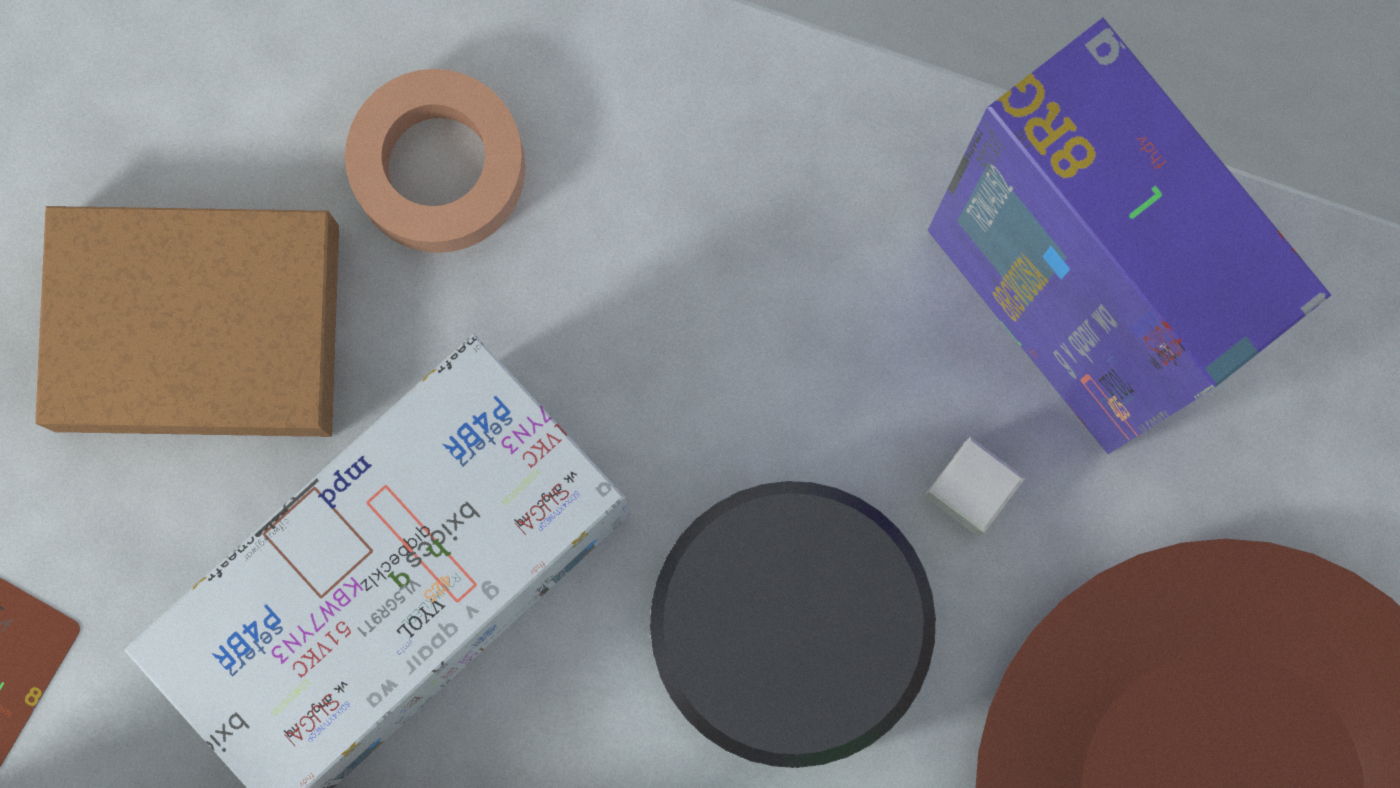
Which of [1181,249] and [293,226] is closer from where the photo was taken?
[1181,249]

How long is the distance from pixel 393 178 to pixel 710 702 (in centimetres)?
19.5

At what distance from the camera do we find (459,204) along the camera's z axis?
2.651 feet

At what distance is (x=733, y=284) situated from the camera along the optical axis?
2.705 feet

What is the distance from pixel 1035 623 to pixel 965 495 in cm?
4.9

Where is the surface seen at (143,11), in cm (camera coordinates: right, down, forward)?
(-17.7, -12.1, 83.5)

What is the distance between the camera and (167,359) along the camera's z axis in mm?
795

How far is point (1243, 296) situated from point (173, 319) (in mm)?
328

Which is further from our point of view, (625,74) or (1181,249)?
(625,74)

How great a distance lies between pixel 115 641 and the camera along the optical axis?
811mm

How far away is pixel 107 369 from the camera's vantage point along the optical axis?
79.5 cm

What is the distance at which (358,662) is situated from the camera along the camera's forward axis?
0.74 metres

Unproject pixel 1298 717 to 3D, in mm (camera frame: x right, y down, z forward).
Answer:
(183, 99, 805)

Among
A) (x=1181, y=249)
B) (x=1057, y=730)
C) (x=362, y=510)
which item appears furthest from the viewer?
(x=1057, y=730)

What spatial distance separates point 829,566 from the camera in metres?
0.78

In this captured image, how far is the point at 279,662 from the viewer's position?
29.25 inches

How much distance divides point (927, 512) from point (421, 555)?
0.542 ft
